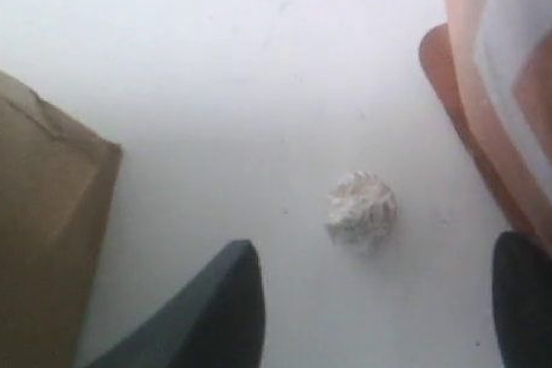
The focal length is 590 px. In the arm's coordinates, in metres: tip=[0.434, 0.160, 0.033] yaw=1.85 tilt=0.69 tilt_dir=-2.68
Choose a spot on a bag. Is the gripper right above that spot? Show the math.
Bag: at (30, 233)
Going straight down, the gripper lands at: (373, 297)
Gap right in the image: about -0.080 m
Gap up in the image: about 0.014 m
Image right, in the arm's axes = (cos(yaw), sin(yaw)) = (cos(1.85), sin(1.85)) = (-0.276, 0.961)
Image up, in the arm's axes = (-sin(yaw), cos(yaw)) = (-0.961, -0.276)
Move = gap right * image right + gap up * image up = -0.080 * (-0.276, 0.961) + 0.014 * (-0.961, -0.276) = (0.009, -0.081) m
Goal = tip + move = (0.434, 0.160) + (0.009, -0.081) = (0.443, 0.079) m
Distance to move = sqrt(0.009^2 + (-0.081)^2) = 0.081 m
Lined up (within 0.02 m)? 0.081 >= 0.02, so no
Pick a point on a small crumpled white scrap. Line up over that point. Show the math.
Small crumpled white scrap: at (361, 209)
Going straight down, the gripper lands at: (373, 297)
Gap right in the image: about -0.003 m
Gap up in the image: about 0.022 m
Image right, in the arm's axes = (cos(yaw), sin(yaw)) = (cos(1.85), sin(1.85)) = (-0.276, 0.961)
Image up, in the arm's axes = (-sin(yaw), cos(yaw)) = (-0.961, -0.276)
Move = gap right * image right + gap up * image up = -0.003 * (-0.276, 0.961) + 0.022 * (-0.961, -0.276) = (-0.020, -0.009) m
Goal = tip + move = (0.434, 0.160) + (-0.020, -0.009) = (0.414, 0.151) m
Distance to move = sqrt((-0.020)^2 + (-0.009)^2) = 0.022 m
Lined up before the move (within 0.02 m)? 0.022 >= 0.02, so no
